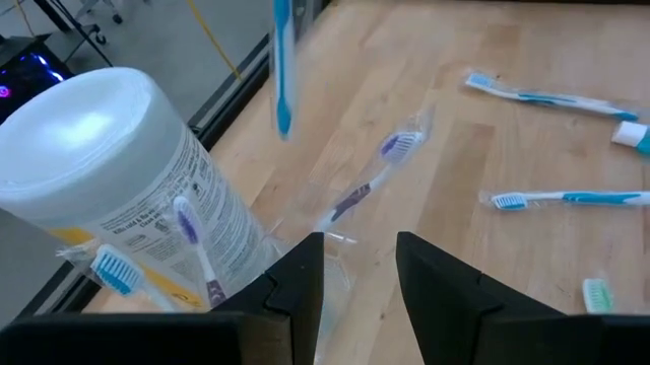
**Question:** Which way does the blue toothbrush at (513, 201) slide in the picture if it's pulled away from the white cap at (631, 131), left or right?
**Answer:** Left

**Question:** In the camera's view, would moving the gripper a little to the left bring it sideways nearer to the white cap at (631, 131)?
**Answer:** No

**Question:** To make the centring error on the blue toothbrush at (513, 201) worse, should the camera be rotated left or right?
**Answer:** Left

